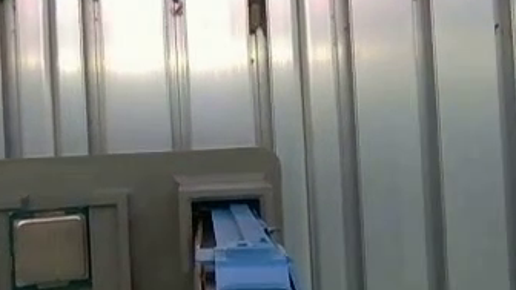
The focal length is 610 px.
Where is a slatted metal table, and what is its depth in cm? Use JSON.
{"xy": [456, 201], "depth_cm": 29.6}
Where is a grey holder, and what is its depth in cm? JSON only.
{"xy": [134, 180], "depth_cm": 28.3}
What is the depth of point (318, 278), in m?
0.293
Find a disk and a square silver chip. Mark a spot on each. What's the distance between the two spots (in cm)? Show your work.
Disk: at (254, 283), depth ≈ 13.2 cm
Square silver chip: at (46, 250), depth ≈ 27.2 cm
Difference in the image plane ≈ 8.6 cm
Depth difference = 27.2 − 13.2 = 14.0 cm
Total distance = √(difference in the image plane² + depth difference²) = √(8.6² + 14.0²) = 16.4 cm
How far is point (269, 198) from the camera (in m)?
0.263
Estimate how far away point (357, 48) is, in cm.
29.7
